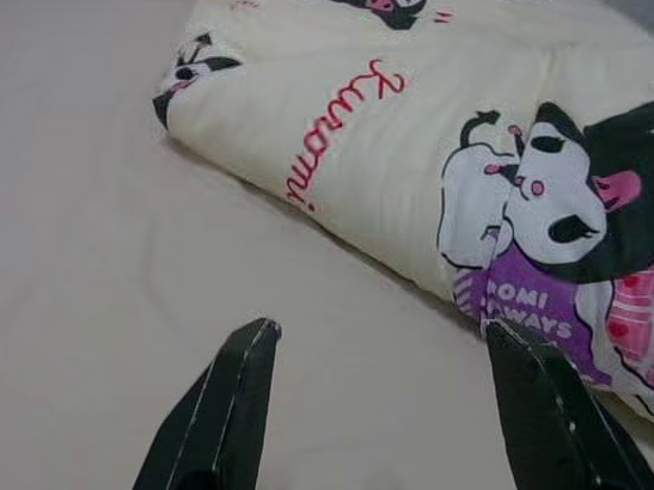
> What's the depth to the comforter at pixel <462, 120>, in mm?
367 millimetres
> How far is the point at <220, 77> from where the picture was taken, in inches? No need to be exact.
18 inches
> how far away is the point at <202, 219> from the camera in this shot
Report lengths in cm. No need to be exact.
43 centimetres
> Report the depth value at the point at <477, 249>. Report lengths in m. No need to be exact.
0.32 metres
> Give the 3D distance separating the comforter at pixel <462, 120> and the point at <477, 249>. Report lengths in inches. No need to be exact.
4 inches
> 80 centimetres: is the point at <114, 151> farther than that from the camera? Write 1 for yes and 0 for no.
0
